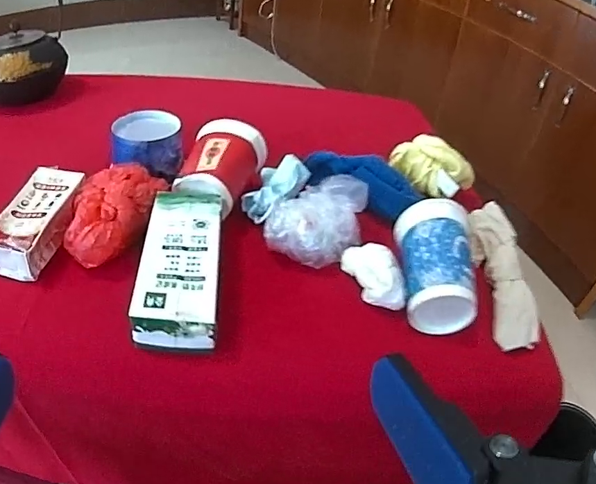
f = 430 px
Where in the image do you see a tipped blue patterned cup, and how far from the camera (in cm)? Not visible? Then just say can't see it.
column 437, row 271, 29.7 cm
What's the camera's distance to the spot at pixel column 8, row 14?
Roughly 190.6 cm.
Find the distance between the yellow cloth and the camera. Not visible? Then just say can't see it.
I'd say 44.1 cm.
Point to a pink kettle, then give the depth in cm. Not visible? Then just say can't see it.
can't see it
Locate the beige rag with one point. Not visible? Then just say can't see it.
column 510, row 284
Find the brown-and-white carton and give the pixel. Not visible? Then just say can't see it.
column 31, row 222
